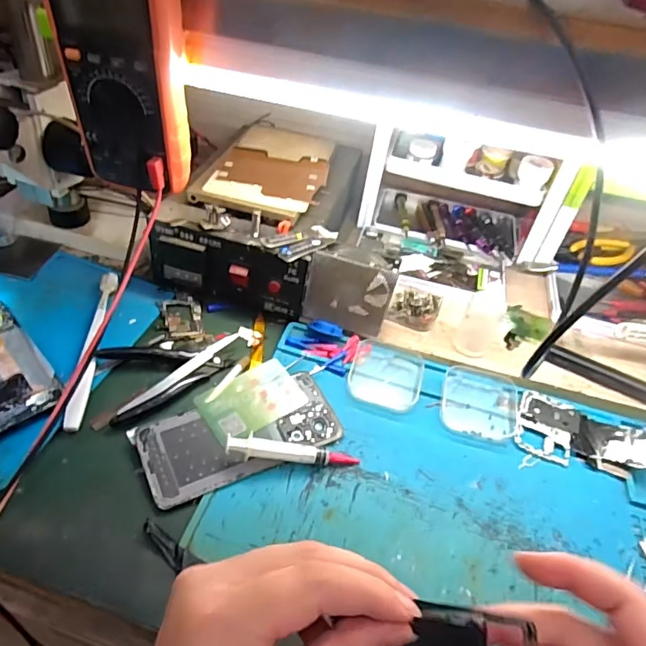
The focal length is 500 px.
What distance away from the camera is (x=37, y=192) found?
0.49 metres

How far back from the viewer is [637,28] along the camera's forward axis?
30.9 cm

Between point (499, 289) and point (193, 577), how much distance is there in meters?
0.38

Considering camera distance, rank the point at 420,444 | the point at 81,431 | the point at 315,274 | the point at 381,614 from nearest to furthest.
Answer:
1. the point at 381,614
2. the point at 81,431
3. the point at 420,444
4. the point at 315,274

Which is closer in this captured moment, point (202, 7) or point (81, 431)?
point (202, 7)

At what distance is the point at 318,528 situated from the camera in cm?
35.7

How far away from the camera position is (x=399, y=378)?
0.47m

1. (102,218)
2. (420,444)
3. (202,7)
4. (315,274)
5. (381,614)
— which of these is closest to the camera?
(381,614)

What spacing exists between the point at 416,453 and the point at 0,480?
31.7 cm

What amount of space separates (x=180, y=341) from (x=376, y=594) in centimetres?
32.2

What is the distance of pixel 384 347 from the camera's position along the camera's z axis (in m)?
0.49

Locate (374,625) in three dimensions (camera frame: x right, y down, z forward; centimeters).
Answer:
(2.0, 12.1, 20.4)

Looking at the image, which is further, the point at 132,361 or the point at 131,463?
the point at 132,361

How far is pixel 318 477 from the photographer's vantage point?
1.266 ft

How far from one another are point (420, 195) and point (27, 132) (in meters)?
0.49

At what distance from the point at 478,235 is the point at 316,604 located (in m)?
0.55

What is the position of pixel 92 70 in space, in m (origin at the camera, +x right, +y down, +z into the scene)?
(-0.165, -0.180, 0.342)

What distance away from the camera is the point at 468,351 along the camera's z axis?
51.6 cm

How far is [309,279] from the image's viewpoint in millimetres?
477

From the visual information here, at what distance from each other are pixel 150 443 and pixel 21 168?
28.0 cm

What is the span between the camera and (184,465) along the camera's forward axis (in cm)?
37.2

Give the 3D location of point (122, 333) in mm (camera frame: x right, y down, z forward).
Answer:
(-190, 10, 460)

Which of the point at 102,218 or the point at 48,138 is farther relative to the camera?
the point at 102,218
